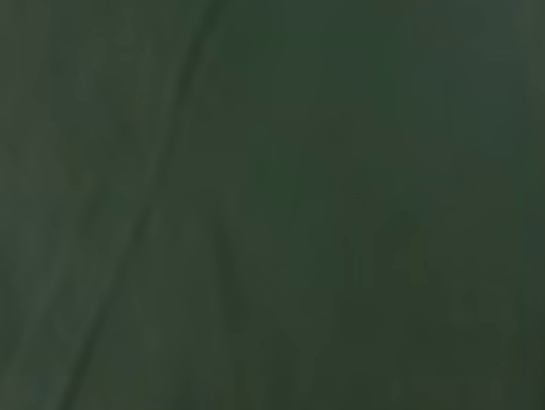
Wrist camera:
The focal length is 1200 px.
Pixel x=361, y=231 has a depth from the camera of 24.9 centimeters.
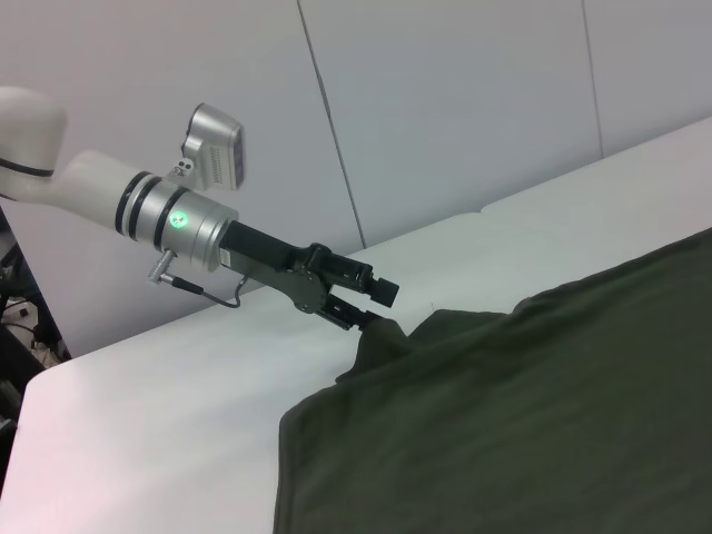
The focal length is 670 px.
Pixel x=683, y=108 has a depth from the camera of 109.9 centimeters.
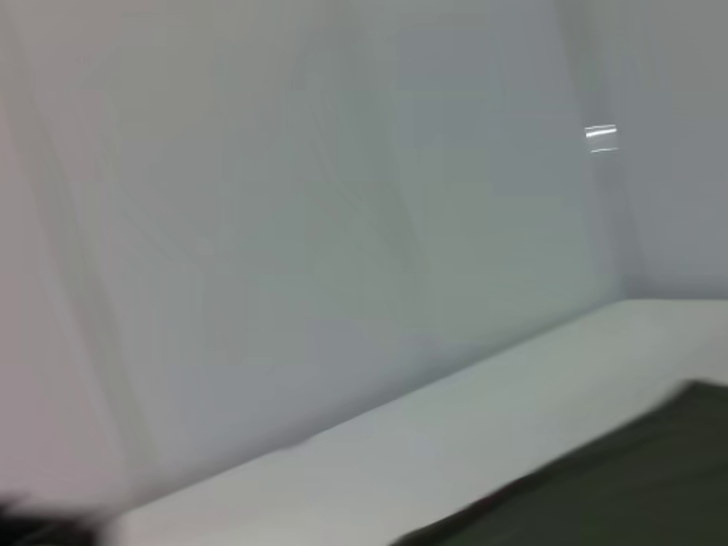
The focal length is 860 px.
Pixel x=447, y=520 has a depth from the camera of 72.7 centimeters.
